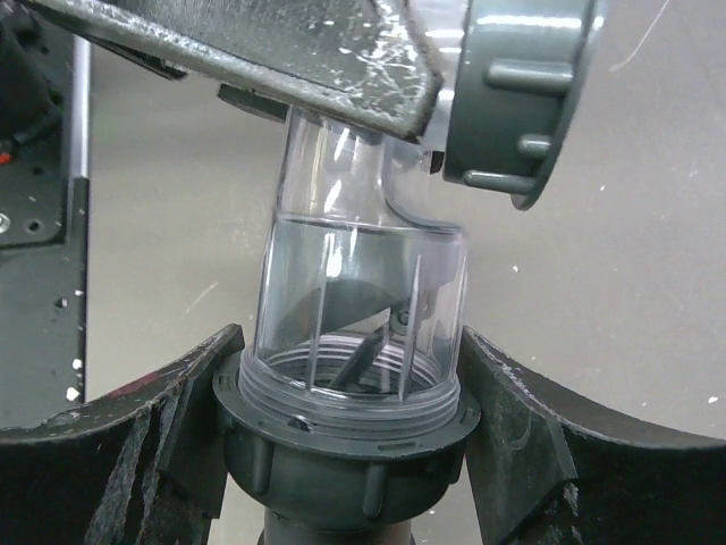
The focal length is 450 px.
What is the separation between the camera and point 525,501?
8.9 centimetres

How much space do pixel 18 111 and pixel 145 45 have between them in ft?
0.873

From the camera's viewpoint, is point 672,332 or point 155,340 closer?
point 155,340

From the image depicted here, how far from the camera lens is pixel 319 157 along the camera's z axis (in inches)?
3.73

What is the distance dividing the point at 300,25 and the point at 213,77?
19 mm

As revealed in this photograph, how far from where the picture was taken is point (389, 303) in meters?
0.094

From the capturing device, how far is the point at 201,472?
10.4cm

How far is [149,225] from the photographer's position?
0.974 ft

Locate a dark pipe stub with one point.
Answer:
[339,537]

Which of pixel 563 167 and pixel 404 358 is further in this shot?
pixel 563 167

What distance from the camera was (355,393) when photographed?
3.73 inches

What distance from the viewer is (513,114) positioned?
81 millimetres

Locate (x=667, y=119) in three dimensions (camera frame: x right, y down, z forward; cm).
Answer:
(26.4, -13.5, 38.0)

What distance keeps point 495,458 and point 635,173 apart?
0.340 m

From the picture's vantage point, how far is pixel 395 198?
9.4 centimetres

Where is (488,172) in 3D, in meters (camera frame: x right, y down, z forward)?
(0.025, -0.021, 0.090)

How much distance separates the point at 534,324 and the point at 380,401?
24.1cm

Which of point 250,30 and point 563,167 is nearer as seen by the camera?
point 250,30
